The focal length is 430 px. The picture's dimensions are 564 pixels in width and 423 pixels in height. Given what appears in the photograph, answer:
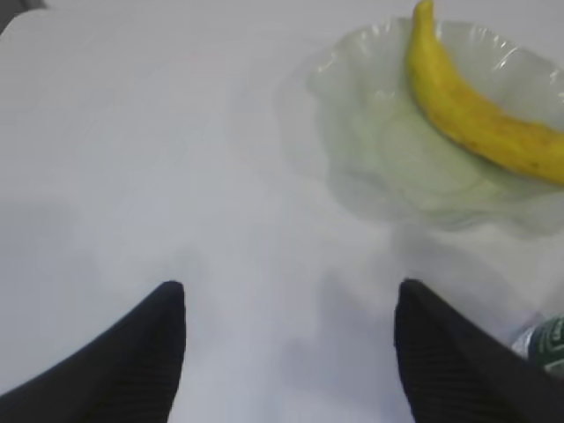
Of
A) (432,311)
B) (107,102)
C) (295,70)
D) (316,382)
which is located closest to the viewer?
(432,311)

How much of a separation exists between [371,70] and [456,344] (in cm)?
33.7

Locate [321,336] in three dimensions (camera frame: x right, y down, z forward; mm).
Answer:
(25, 90, 280)

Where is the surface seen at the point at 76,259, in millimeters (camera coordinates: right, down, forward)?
(-140, 43, 298)

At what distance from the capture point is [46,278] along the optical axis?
289 millimetres

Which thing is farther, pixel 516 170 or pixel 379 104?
pixel 379 104

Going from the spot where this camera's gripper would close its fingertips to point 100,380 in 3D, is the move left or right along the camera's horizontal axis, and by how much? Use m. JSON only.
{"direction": "left", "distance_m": 0.033}

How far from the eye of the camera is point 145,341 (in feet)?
0.296

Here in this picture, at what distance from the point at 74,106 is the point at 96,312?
18.6cm

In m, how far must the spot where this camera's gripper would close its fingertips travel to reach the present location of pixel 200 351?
0.172

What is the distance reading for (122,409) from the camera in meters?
0.078

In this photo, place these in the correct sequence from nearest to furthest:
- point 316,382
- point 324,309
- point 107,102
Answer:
point 316,382
point 324,309
point 107,102

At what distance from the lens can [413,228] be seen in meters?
0.328

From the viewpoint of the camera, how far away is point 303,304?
0.954 ft

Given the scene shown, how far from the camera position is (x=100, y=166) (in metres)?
0.340

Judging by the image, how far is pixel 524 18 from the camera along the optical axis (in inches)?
19.16

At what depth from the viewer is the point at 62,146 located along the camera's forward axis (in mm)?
347

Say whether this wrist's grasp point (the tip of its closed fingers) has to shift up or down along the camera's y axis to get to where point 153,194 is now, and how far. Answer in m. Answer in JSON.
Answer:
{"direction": "up", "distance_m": 0.034}

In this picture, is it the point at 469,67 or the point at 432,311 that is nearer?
the point at 432,311

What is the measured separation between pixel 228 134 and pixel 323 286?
153mm

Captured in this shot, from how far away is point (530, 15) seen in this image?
491mm

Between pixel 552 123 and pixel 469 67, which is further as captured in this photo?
pixel 469 67

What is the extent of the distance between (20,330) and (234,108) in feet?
0.754

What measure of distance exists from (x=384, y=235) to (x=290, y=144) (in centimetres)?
11.0

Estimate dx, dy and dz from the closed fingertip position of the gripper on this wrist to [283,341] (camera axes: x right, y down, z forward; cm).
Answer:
(-0.1, 6.0, 15.7)

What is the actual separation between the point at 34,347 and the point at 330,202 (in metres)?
0.218

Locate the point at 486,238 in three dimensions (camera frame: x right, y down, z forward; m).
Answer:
(0.153, 0.031, 0.327)
